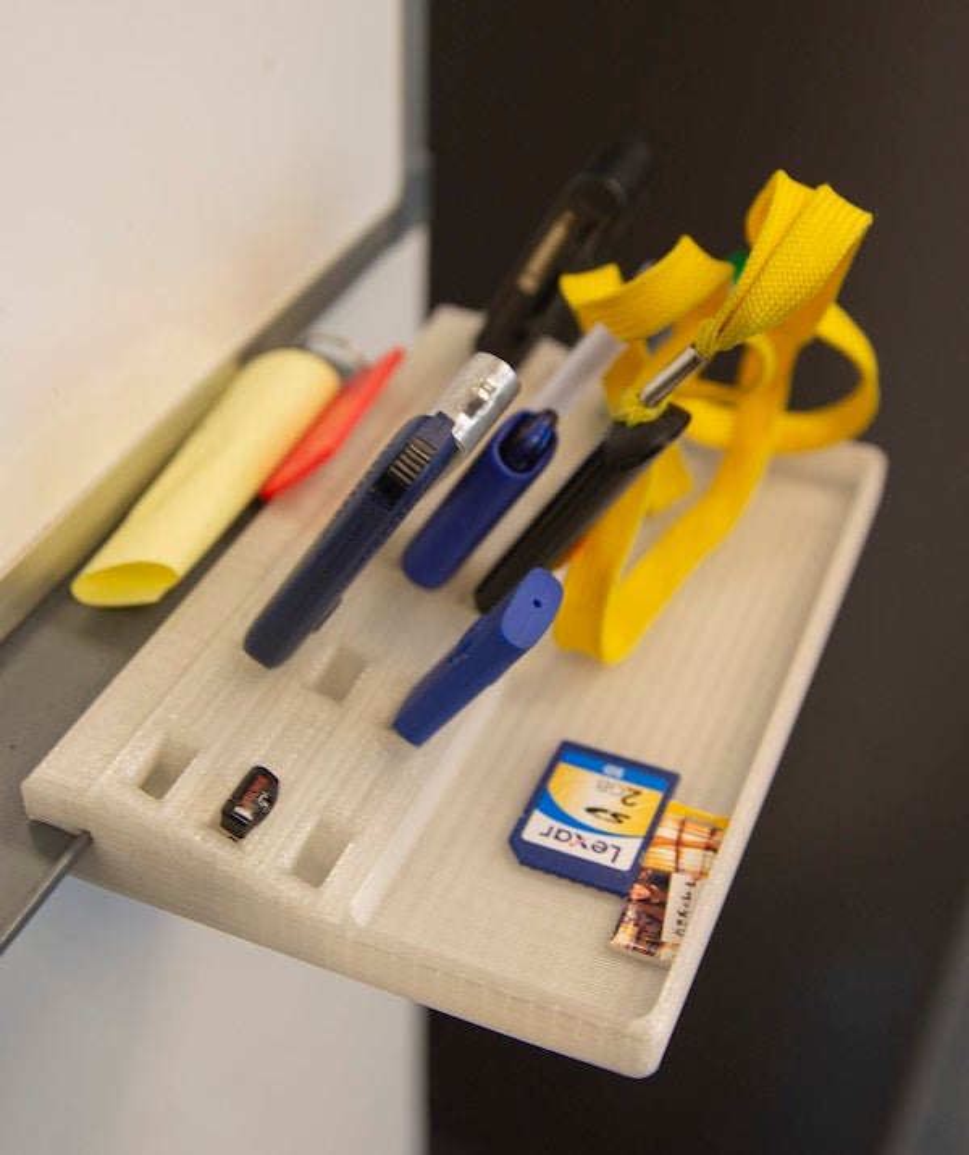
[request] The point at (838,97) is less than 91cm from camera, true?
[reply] Yes
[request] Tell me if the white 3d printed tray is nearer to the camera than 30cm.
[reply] No
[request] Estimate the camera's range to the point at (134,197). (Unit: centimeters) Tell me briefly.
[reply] I'd say 45.6cm.
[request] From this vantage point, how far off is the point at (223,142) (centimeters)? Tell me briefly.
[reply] It's 48.7cm away.
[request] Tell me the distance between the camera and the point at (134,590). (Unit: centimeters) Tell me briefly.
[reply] About 45.6cm from the camera.
